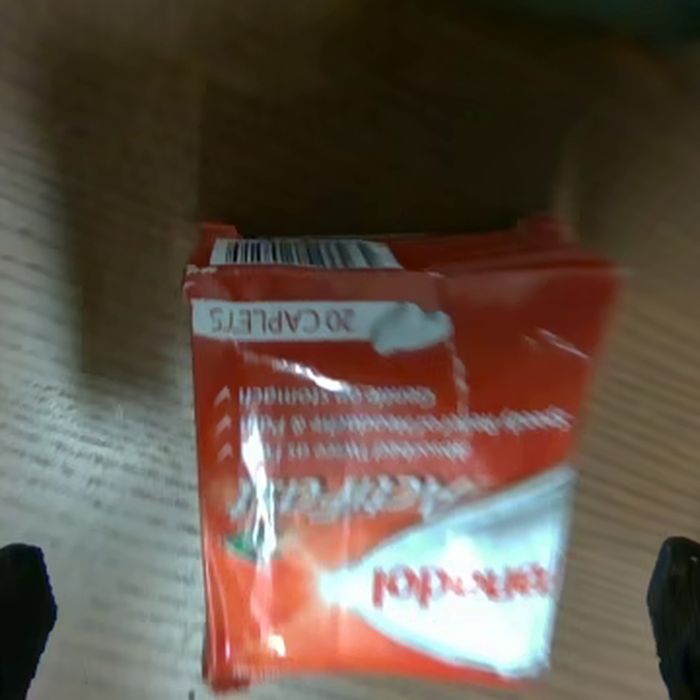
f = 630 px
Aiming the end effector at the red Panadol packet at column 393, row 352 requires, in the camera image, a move up.
